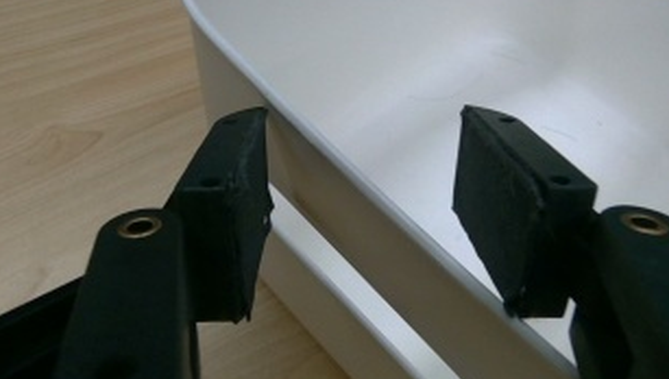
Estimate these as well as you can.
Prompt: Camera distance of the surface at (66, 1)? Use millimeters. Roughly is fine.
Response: 300mm

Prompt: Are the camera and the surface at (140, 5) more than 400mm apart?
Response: no

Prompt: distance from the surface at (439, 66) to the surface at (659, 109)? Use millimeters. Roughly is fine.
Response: 142mm

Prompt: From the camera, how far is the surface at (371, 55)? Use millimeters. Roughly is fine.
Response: 264mm

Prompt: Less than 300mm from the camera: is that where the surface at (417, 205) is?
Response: yes

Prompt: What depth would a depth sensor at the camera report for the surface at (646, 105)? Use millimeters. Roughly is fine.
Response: 299mm

